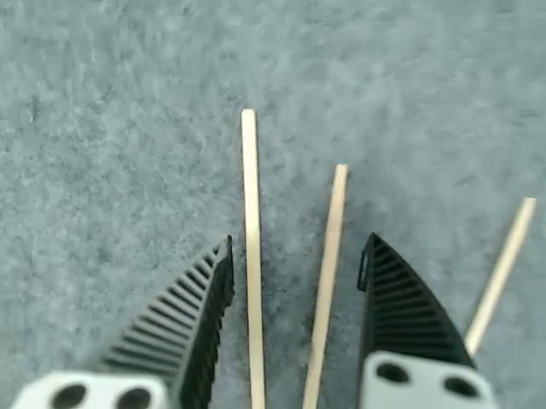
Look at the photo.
Question: Compared with point (x=258, y=396), is point (x=26, y=162) closer to the camera?
Answer: yes

Question: How far into the scene is point (x=136, y=76), counting from the camera (millimeters)? Reply in plain English.
Answer: I'd say 152 mm.

Question: Along the viewing direction, how far away is point (x=150, y=146) (millimeters)? Reply in plain English.
Answer: Around 154 mm.

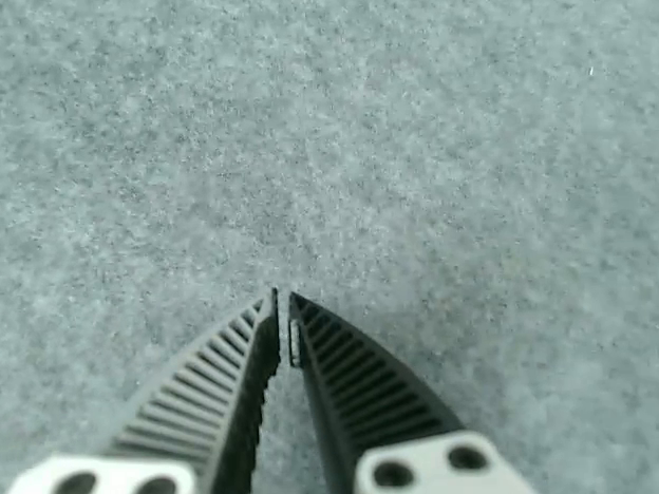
Question: Compared with point (x=621, y=165), is point (x=172, y=46) closer to the camera?
Answer: yes

Question: How far into the scene is point (x=74, y=42), counting from the camera (millimeters)? Reply in plain English.
Answer: I'd say 193 mm.

Question: Along the viewing direction, how far away is point (x=581, y=366) (millimeters)? Reply in plain English.
Answer: Around 197 mm.

